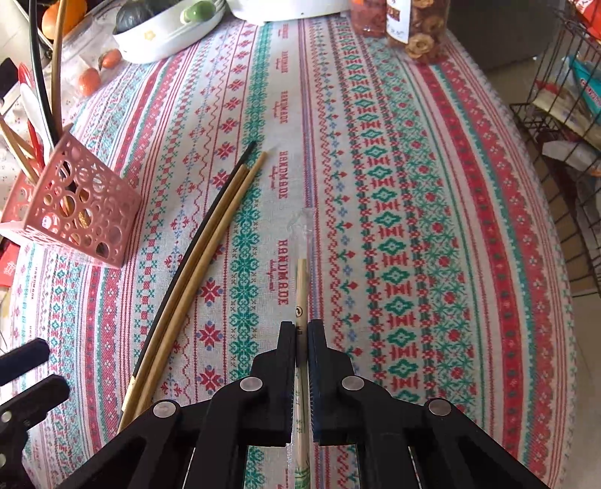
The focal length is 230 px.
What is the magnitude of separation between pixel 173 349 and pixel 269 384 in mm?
129

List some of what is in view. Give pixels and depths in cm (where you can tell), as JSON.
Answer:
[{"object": "pink perforated utensil basket", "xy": [71, 210], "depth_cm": 14.9}, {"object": "white bowl", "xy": [165, 29]}]

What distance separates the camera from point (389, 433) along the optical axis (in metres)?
0.057

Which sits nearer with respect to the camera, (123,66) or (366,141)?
(366,141)

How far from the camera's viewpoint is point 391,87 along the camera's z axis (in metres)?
0.212

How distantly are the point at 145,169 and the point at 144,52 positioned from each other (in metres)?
0.202

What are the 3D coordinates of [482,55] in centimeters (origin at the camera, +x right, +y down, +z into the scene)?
(46.2, -50.2, 45.3)

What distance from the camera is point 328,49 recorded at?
241mm

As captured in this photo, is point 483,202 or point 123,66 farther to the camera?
point 123,66

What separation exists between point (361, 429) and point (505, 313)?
0.458 feet

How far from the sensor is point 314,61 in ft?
0.780

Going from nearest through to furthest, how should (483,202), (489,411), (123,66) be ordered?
(489,411)
(483,202)
(123,66)

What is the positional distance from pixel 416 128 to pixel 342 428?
21.5cm

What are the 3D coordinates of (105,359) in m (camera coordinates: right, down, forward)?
(-0.171, 0.093, 0.183)

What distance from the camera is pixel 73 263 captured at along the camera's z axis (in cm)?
22.1

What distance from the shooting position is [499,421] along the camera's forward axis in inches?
4.64

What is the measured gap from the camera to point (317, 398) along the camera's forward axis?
75 millimetres

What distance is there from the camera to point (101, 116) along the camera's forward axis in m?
0.284
